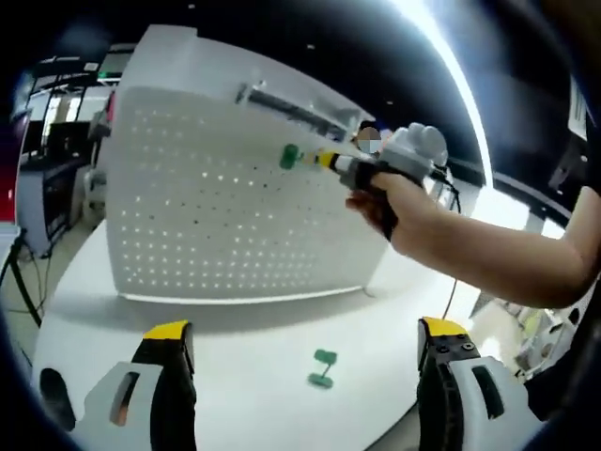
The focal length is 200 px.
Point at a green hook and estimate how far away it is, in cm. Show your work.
Position in the image: (289, 156)
Edge pixels: (287, 169), (294, 145)
Size in pixels = sqrt((294 - 287)**2 + (169 - 145)**2) = 25 px
Actual size ~ 4.3 cm
Distance = focal length * actual size / size in pixels = 200 * 4.3 / 25 = 34.4 cm
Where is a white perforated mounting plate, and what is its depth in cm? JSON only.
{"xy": [225, 208], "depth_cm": 30.7}
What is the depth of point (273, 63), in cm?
213.8
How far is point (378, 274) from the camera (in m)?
0.794
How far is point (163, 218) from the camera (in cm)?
25.8
